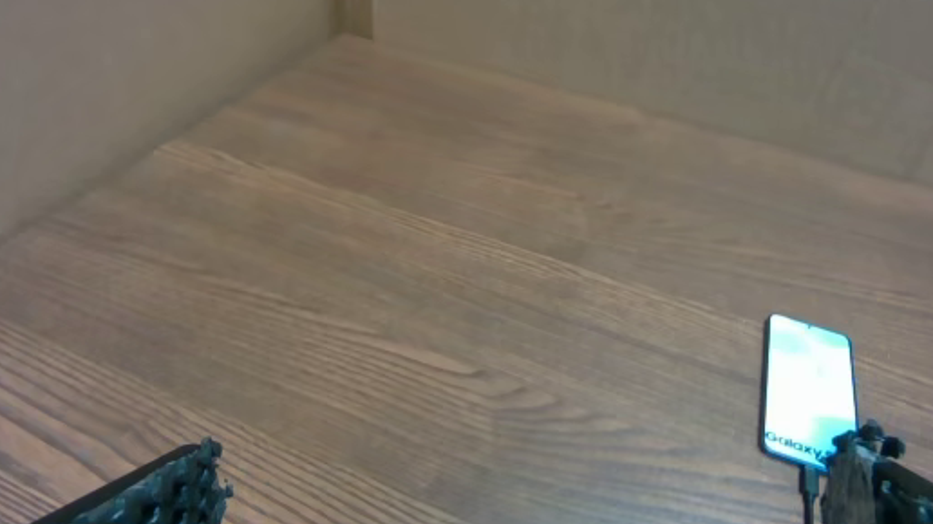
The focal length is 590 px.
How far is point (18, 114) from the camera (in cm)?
53.5
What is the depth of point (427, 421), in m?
0.451
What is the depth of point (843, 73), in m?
0.745
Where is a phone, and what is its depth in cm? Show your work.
Position in the image: (809, 376)
Endpoints: (764, 391), (854, 395)
Span in the image = √((854 - 764)² + (395 - 391)²) = 90 px
Actual span ≈ 8.0 cm
Depth = focal length × actual span / span in the image = 590 × 8.0 / 90 = 52.4 cm
